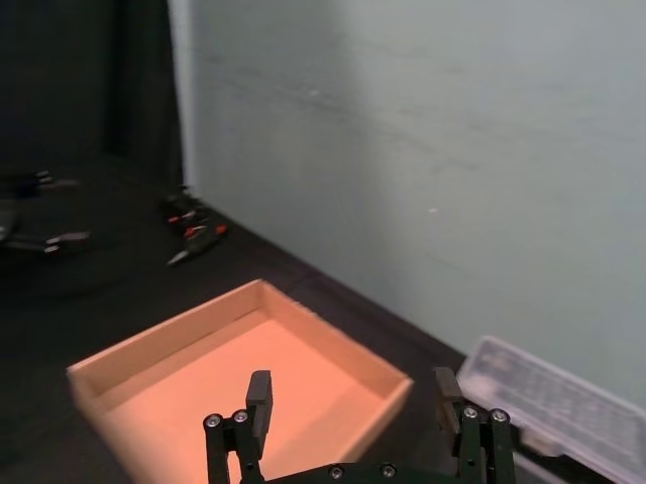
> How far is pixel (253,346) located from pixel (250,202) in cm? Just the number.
68.5
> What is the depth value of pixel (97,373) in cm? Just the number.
32.4
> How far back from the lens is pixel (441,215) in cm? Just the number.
70.8
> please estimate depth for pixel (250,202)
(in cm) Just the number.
105.2
